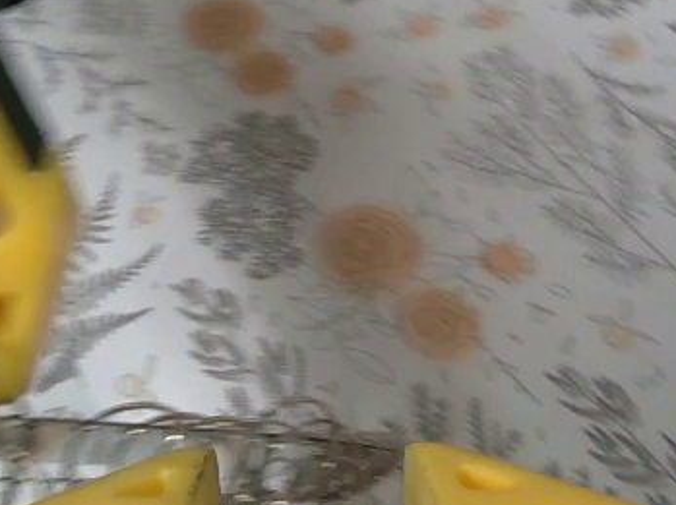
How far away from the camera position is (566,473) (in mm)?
261

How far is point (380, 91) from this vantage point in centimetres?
34.5

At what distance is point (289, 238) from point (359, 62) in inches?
4.00

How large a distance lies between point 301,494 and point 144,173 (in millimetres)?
150

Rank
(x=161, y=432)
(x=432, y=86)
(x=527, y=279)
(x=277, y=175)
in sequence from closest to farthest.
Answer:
1. (x=161, y=432)
2. (x=527, y=279)
3. (x=277, y=175)
4. (x=432, y=86)

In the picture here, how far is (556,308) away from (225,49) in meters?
0.195

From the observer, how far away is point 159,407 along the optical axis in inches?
10.71

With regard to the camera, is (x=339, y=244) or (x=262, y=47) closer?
(x=339, y=244)

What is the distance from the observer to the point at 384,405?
272mm

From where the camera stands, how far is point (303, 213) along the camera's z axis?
31.2cm

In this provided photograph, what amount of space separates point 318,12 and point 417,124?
86 millimetres

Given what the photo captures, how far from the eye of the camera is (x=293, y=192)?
31.8 cm

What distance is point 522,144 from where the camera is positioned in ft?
1.080

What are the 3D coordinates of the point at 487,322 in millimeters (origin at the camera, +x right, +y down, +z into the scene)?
(55, 25, 288)

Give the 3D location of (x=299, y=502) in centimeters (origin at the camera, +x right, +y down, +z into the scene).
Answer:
(-1.3, 8.2, 25.6)

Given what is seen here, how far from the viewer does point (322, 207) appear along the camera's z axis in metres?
0.314

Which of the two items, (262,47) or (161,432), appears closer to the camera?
(161,432)

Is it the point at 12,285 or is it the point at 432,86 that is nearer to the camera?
the point at 12,285

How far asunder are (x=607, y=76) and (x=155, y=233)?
0.215 metres

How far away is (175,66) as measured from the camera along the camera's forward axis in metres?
0.355

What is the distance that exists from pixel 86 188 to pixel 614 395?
0.735 feet

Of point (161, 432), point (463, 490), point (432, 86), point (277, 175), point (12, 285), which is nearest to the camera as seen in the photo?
point (463, 490)

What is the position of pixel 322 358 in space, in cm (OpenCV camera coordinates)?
(-0.6, 3.8, 28.1)
